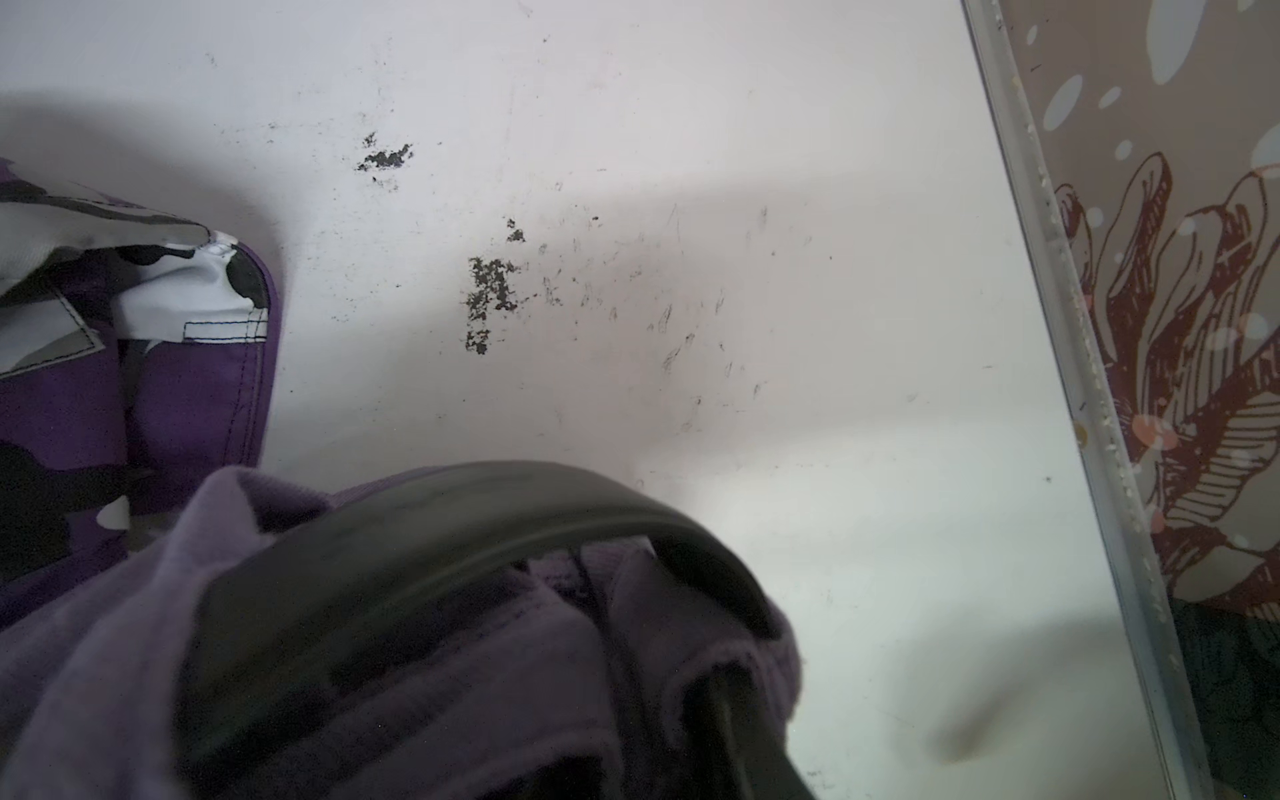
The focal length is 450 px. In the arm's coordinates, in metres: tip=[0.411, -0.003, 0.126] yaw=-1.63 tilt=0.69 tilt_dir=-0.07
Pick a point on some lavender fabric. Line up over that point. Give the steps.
Lavender fabric: pixel (571, 648)
Spot straight below the gripper: (637, 574)
Offset right in the picture ≈ -0.011 m
Offset up in the picture ≈ 0.006 m, after correcting for the viewing angle (in raw pixels, the point is below the landing spot)
Picture right, in the arm's axes = (cos(yaw), sin(yaw)) = (cos(-1.63), sin(-1.63)) = (-0.059, -0.998)
Picture up, in the arm's axes = (-sin(yaw), cos(yaw)) = (0.998, -0.059)
Move = offset right × picture right + offset up × picture up = -0.011 × (-0.059, -0.998) + 0.006 × (0.998, -0.059) = (0.007, 0.011) m
Goal = tip + move = (0.411, -0.003) + (0.007, 0.011) = (0.418, 0.008) m
Distance to move = √(0.007² + 0.011²) = 0.013 m
Lined up to begin with (within 0.02 m)? 0.013 < 0.02, so yes
